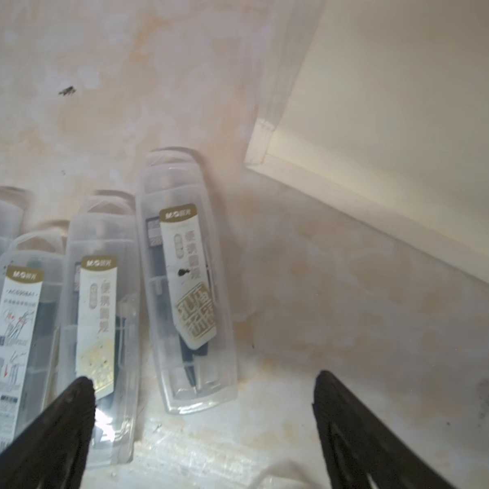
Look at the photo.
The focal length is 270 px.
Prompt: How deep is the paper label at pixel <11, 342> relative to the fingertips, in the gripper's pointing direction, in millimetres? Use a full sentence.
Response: Looking down the gripper's axis, the fingertips are behind the paper label at pixel <11, 342> by 52mm.

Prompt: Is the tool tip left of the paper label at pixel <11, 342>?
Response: no

